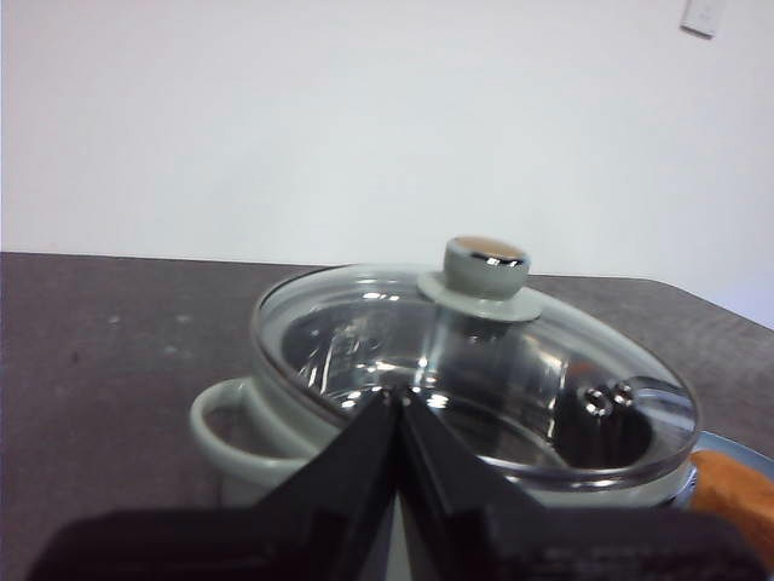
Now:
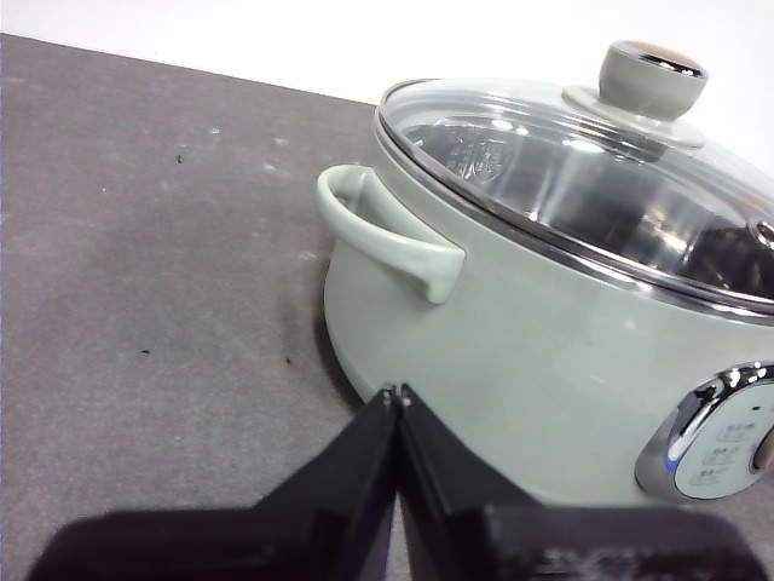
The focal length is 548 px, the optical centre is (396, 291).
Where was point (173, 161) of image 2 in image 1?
[69, 361]
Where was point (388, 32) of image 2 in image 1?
[283, 200]
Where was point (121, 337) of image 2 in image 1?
out of view
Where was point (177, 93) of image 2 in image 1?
[75, 284]
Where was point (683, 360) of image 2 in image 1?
hidden
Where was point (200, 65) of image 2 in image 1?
[100, 250]
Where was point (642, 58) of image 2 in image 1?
[471, 257]
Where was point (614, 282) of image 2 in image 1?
hidden
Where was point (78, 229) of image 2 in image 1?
out of view
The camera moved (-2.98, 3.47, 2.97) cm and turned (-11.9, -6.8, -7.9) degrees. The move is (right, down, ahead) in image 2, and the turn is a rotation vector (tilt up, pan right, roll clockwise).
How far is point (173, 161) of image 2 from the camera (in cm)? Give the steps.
In image 1: (69, 361)
Lens distortion: small
With the camera's turn undone = (69, 361) rotated by (11.9, 6.8, 7.9) degrees = (152, 207)
Shift in y = 207 - 161 = 46 px
Pixels from centre = 207 - 291 = -84 px
Depth = (focal length · move down - pixels from centre · move ahead) / shift = (548 · 3.47 - (-84) · 2.97) / 46 = (1901.56 - (-249.48)) / 46 = 2151.04 / 46 = 46.8 cm
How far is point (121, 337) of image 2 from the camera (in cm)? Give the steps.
In image 1: out of view, so can't triangulate
Depth by eye ≈ 29.2 cm
